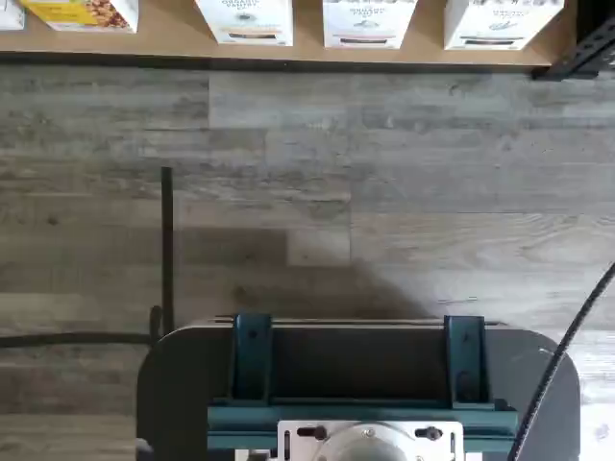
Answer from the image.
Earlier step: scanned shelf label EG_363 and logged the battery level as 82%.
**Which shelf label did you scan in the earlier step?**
I scanned shelf label EG_363.

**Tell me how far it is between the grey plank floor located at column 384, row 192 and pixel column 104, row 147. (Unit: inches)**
19.3

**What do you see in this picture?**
I see a grey wood-plank floor from above, with a row of mostly white cartons on a brown shelf at the top and a dark base with teal rails and a silver metal mount at the bottom.

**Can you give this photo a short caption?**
Cartons on a shelf seen from above, across a wood-plank floor from a dark robot base.

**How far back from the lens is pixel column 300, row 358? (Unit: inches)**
25.7

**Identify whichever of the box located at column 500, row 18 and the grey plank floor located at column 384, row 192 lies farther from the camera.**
grey plank floor

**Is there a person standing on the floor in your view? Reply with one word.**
No

